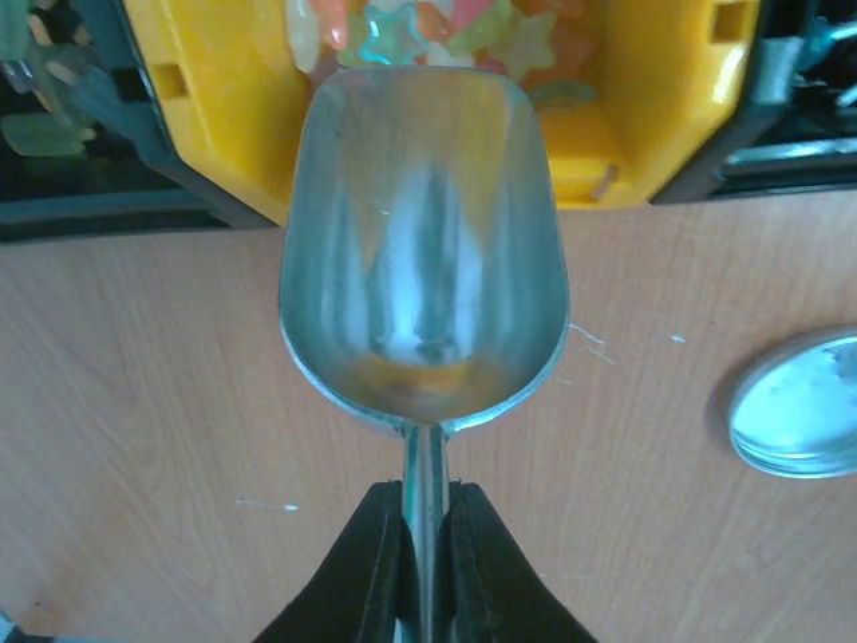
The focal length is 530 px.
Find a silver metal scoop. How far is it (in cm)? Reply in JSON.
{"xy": [423, 284], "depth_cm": 11.7}
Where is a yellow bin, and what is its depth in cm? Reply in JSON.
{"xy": [664, 70], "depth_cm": 11.4}
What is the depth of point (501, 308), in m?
0.113
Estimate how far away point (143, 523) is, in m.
0.357
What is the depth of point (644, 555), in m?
0.330
